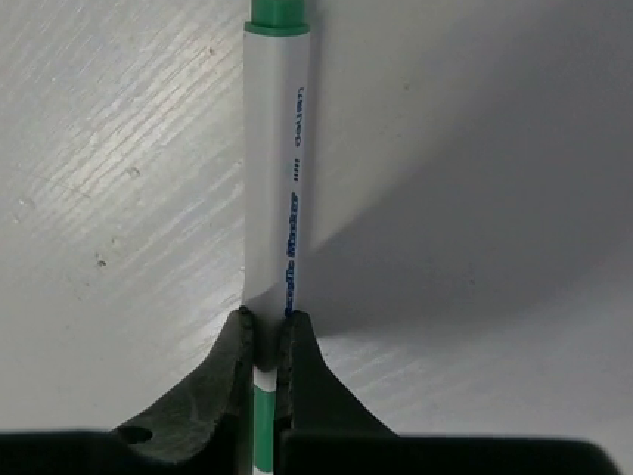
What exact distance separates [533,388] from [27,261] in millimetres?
137

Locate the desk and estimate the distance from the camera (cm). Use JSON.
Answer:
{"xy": [30, 123], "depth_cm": 13.6}

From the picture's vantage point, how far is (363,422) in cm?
8.0

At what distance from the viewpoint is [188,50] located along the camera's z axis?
0.405 feet

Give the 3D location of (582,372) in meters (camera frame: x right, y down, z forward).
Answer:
(0.065, 0.033, 0.142)

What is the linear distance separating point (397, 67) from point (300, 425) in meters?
0.07

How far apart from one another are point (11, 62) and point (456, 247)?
11.0cm

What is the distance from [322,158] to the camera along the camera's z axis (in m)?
0.13

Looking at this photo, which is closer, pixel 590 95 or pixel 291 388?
pixel 291 388

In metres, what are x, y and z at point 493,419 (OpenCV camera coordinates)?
(0.046, 0.048, 0.152)

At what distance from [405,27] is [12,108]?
9.3cm

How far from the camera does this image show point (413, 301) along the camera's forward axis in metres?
0.14

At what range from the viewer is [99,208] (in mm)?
143

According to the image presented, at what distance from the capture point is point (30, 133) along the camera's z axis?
0.14 meters

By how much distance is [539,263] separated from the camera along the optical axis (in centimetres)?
13.2

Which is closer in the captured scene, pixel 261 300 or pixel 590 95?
pixel 590 95

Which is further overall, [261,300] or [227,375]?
[261,300]

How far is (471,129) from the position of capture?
4.79 inches
